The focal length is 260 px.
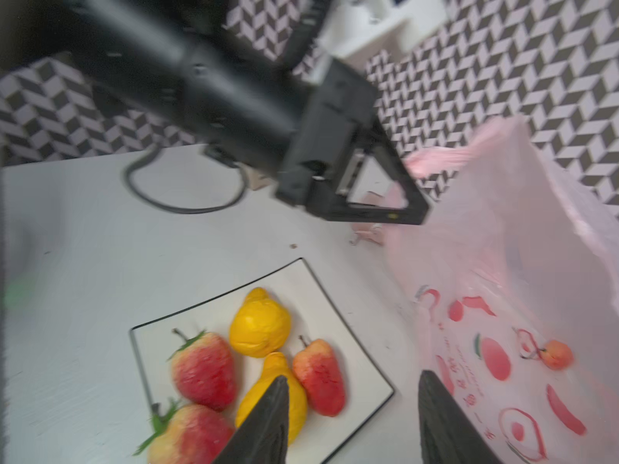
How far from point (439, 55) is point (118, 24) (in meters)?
0.558

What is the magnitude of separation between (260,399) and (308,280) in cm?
32.3

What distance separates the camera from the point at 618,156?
329 mm

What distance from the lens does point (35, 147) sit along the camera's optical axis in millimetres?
472

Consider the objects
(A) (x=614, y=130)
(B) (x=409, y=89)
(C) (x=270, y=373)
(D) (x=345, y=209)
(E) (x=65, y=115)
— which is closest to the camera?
(D) (x=345, y=209)

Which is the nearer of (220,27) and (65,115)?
(220,27)

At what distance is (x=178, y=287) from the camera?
0.365 meters

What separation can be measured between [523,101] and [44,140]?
791 millimetres

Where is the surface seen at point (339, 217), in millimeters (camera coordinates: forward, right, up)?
(156, 19, 8)

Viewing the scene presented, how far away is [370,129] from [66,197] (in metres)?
0.509

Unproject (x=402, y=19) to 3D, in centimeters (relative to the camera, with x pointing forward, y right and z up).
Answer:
(13.4, 5.0, 10.5)

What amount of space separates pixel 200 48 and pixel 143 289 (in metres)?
0.321

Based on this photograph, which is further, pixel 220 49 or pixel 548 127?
pixel 548 127

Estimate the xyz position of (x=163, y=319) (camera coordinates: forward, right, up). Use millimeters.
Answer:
(334, -176, -101)

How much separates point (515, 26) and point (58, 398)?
73.8 cm

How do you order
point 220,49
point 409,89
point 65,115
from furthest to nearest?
point 409,89 > point 65,115 > point 220,49

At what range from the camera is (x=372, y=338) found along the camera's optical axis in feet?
1.150

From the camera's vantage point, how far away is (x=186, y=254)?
1.322 ft

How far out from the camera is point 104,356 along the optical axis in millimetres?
302

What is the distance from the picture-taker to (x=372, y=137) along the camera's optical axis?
151 millimetres

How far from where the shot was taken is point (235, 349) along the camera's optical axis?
29.2 centimetres

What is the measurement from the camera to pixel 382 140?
6.00 inches
